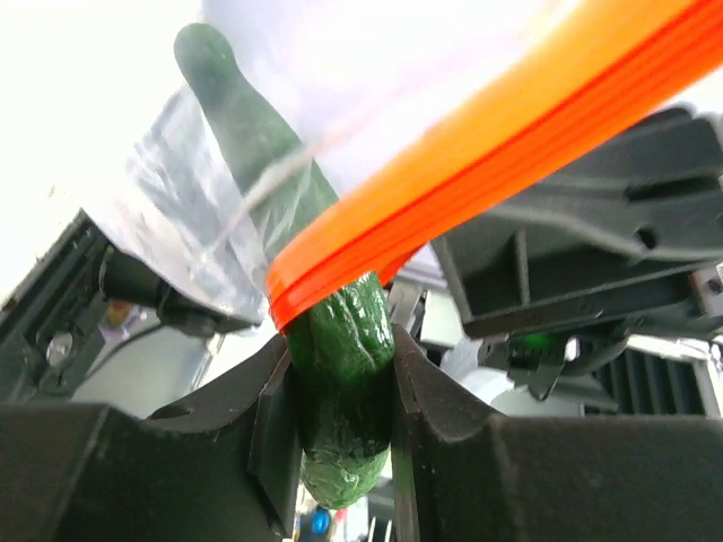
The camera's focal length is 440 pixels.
> distance camera the spot at (314, 443)
No need to be exact.
11 centimetres.
> distance camera the spot at (282, 358)
No need to be exact.
10 centimetres.
> distance camera the spot at (656, 431)
No need to be exact.
3 centimetres.
> distance camera the spot at (237, 515)
No need to be exact.
7 centimetres.
> distance camera the spot at (681, 289)
No need to be exact.
16 centimetres.
